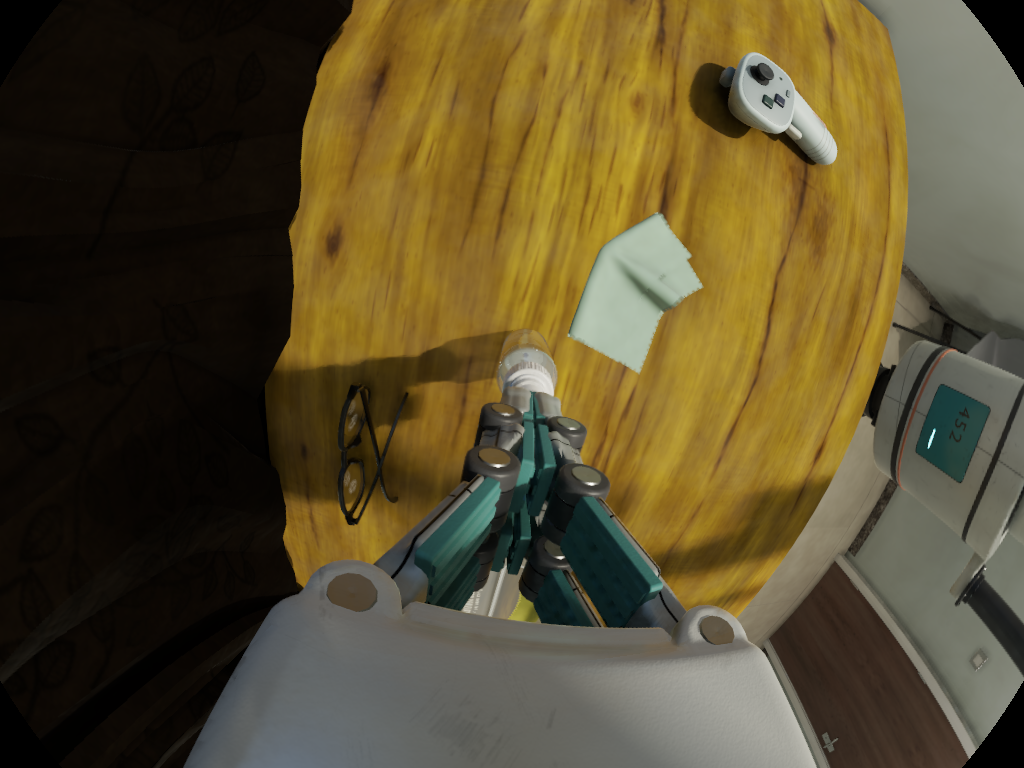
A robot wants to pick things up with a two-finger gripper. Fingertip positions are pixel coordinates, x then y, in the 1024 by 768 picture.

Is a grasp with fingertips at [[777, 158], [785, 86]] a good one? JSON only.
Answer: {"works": true}

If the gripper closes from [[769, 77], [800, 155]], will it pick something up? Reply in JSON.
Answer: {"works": true}

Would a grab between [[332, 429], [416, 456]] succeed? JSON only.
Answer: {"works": true}

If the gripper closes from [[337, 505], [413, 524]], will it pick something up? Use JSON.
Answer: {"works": false, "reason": "off_balance"}

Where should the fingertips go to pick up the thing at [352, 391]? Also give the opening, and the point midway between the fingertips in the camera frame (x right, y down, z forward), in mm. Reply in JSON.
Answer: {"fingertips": [[328, 445], [419, 459]], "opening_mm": 86, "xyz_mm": [-120, 59, 286]}

